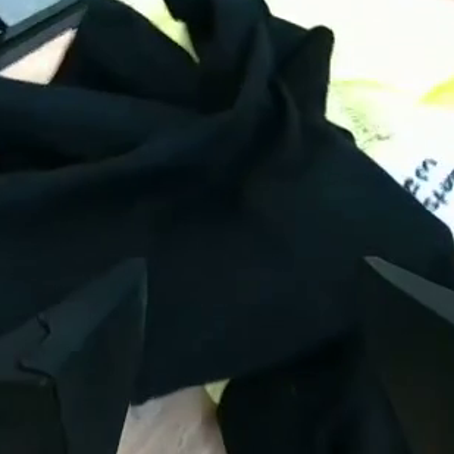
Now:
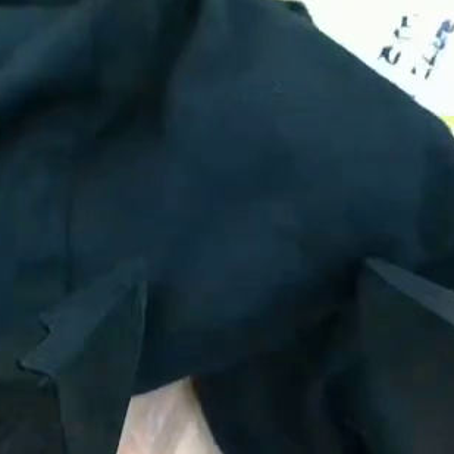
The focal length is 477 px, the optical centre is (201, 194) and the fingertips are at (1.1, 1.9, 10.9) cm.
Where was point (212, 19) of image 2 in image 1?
[291, 137]
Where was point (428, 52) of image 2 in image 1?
[439, 189]
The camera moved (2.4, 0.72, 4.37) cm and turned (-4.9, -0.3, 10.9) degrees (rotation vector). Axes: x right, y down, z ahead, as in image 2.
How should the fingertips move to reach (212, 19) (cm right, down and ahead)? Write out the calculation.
In image 1: (291, 137)
Lens distortion: small
With the camera's turn undone = (291, 137) rotated by (4.9, 0.3, -10.9) degrees = (278, 79)
Shift in x = 278 - 212 = 66 px
Pixels from centre = 278 - 201 = 77 px
Depth = (focal length × move right - pixels from centre × move ahead) / shift = (477 × 2.4 - 77 × 4.37) / 66 = (1144.8 - 336.49) / 66 = 808.31 / 66 = 12.2 cm
Right of the camera = (x - centre x) × depth / focal length = (212 - 201) × 12.2 / 477 = 0.3 cm
Down from the camera = (y - centre y) × depth / focal length = (19 - 194) × 12.2 / 477 = -4.5 cm
From the fingertips = (right, down, depth) - fingertips = (0.3, -4.5, 12.2) - (1.1, 1.9, 10.9) = (-0.8, -6.4, 1.3) cm
Between the fingers? no
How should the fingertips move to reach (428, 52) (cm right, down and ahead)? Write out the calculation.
In image 1: (439, 189)
Lens distortion: small
With the camera's turn undone = (439, 189) rotated by (4.9, 0.3, -10.9) degrees = (435, 102)
Shift in y = 102 - 52 = 50 px
Pixels from centre = 102 - 194 = -92 px
Depth = (focal length × move down - pixels from centre × move ahead) / shift = (477 × 0.72 - (-92) × 4.37) / 50 = (343.44 - (-402.04)) / 50 = 745.48 / 50 = 14.9 cm
Right of the camera = (x - centre x) × depth / focal length = (428 - 201) × 14.9 / 477 = 7.1 cm
Down from the camera = (y - centre y) × depth / focal length = (52 - 194) × 14.9 / 477 = -4.4 cm
From the fingertips = (right, down, depth) - fingertips = (7.1, -4.4, 14.9) - (1.1, 1.9, 10.9) = (6.0, -6.3, 4.0) cm
Between the fingers? no
